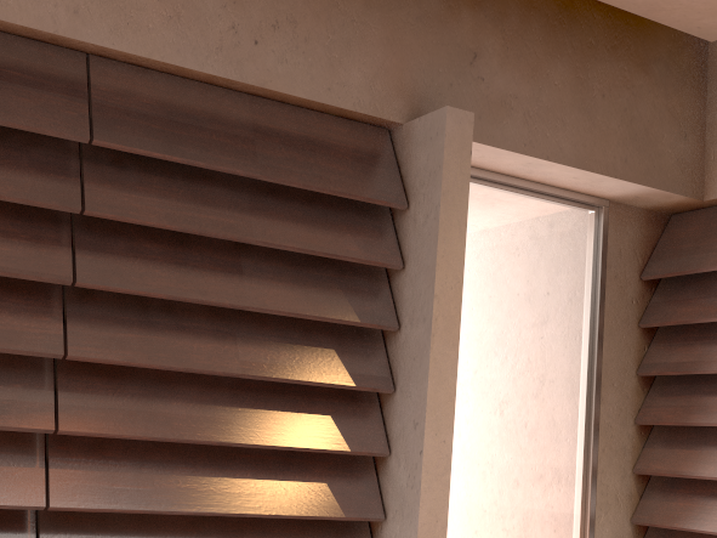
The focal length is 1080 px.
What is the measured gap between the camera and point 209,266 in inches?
120

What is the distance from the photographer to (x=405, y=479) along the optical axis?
3118 millimetres

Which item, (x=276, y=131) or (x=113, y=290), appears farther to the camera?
(x=276, y=131)

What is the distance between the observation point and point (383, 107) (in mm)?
3416

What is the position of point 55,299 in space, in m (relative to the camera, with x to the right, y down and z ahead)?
(-0.79, 0.08, 2.86)

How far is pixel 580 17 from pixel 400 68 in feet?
2.70

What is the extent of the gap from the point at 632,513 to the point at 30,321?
95.4 inches

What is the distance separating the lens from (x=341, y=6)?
3379mm

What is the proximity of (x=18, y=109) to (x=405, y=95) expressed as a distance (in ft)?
4.01

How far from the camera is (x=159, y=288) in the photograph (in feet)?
9.58

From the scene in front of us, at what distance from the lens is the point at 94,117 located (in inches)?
115

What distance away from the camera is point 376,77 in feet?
11.2

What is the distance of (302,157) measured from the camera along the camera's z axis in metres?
3.23

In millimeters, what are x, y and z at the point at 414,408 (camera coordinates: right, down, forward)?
(164, 408, 3135)

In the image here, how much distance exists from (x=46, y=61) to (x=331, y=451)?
1336 millimetres

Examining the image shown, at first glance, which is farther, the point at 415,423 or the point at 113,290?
the point at 415,423

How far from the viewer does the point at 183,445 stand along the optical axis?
300 centimetres

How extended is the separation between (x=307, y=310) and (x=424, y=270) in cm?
37

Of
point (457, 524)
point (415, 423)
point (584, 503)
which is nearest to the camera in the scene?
point (415, 423)

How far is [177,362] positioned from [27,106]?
770 millimetres

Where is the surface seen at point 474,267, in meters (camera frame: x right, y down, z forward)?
(0.42, 0.00, 3.87)

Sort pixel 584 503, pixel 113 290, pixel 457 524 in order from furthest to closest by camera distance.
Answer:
pixel 584 503 → pixel 457 524 → pixel 113 290

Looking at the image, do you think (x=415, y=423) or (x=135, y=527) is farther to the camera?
(x=415, y=423)
